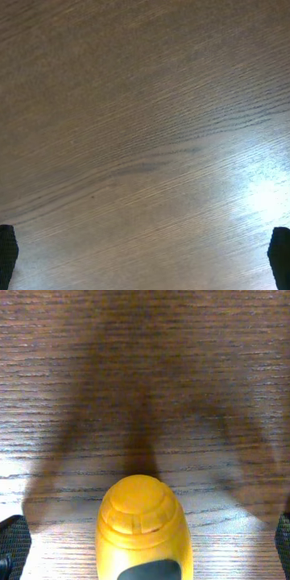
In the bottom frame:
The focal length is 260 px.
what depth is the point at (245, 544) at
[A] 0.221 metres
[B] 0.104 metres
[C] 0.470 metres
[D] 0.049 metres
B
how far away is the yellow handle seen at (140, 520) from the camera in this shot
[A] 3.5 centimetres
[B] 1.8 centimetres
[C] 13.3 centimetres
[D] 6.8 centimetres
D
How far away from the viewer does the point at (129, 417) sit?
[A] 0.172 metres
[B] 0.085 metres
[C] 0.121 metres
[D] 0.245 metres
B
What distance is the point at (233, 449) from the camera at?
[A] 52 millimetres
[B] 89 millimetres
B
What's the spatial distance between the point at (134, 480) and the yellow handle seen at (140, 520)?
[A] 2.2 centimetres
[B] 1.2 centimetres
B
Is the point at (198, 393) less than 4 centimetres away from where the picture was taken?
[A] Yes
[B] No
B
